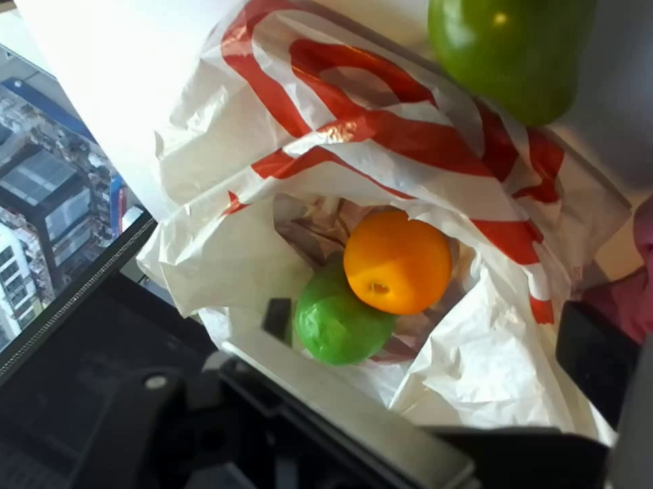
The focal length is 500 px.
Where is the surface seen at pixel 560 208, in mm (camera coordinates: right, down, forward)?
(124, -19, 264)

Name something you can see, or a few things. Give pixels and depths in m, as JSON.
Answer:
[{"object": "plastic bag", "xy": [413, 136], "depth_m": 0.245}, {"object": "green fruit", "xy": [337, 323], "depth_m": 0.363}]

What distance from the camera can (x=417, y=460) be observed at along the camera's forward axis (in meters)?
0.074

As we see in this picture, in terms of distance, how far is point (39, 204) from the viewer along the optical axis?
148.03 inches

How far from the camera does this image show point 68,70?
0.416 meters

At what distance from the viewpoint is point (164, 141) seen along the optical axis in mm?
344

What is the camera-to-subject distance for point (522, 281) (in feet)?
0.847

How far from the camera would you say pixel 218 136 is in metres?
0.327

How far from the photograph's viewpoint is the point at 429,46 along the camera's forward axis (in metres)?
0.267

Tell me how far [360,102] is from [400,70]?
0.027 metres

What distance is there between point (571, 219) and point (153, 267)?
285 mm

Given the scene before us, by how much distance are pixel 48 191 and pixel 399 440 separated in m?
4.306

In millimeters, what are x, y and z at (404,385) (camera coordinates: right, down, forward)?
(54, 99, 347)

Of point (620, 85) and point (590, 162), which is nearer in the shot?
point (620, 85)

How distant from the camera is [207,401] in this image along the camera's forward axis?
0.107 m

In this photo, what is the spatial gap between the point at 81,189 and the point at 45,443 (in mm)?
3316

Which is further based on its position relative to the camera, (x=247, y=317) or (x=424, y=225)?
(x=247, y=317)

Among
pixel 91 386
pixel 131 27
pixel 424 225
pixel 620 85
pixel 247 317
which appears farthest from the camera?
pixel 91 386
